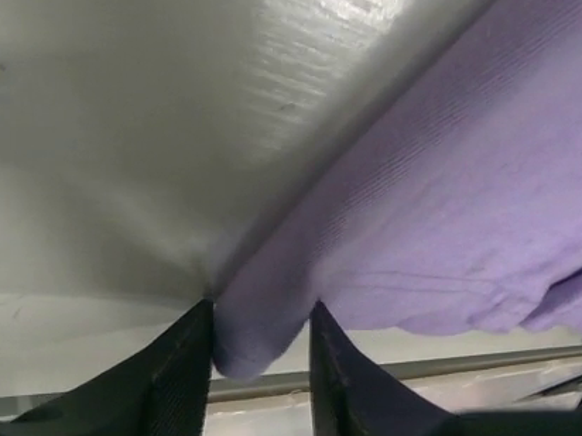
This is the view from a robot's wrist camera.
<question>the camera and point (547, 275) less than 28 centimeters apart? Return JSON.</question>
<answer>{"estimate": true}</answer>
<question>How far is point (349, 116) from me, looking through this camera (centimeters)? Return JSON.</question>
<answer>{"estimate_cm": 10}</answer>
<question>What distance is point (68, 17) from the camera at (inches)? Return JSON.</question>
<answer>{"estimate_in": 3}</answer>
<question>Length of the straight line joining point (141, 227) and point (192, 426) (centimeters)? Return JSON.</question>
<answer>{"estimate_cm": 4}</answer>
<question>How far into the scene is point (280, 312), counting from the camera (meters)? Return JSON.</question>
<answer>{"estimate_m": 0.14}</answer>
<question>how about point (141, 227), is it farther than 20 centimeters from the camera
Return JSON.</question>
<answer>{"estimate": false}</answer>
